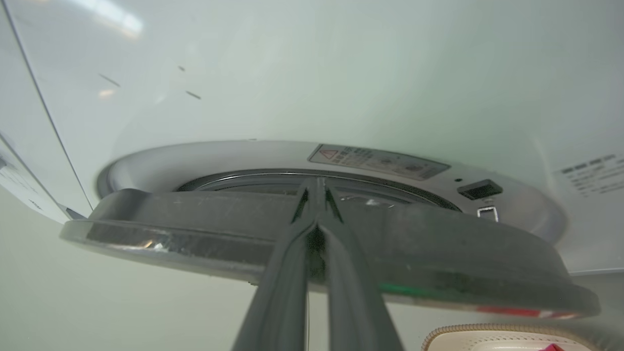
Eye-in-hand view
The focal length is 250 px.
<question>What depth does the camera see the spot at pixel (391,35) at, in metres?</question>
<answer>0.072</answer>
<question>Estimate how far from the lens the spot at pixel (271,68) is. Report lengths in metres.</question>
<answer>0.087</answer>
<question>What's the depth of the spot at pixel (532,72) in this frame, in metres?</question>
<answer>0.077</answer>
